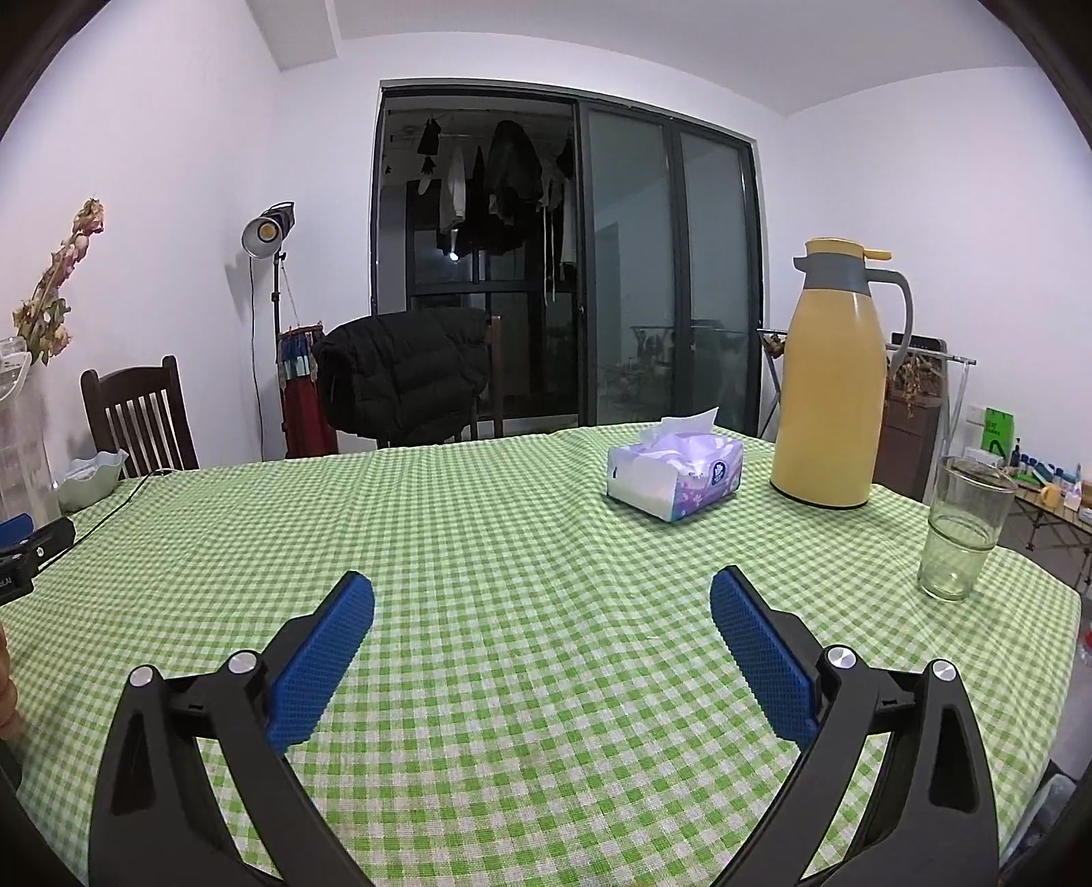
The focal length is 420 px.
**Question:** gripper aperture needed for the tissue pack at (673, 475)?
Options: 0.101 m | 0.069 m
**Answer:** 0.101 m

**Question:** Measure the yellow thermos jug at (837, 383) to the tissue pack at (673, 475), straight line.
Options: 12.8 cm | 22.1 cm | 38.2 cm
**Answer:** 22.1 cm

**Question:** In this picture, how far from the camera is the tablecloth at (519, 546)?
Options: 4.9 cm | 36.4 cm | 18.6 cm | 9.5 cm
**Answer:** 36.4 cm

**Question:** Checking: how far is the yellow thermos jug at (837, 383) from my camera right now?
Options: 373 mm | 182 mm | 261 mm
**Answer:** 373 mm

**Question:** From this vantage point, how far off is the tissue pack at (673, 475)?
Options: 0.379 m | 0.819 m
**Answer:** 0.379 m

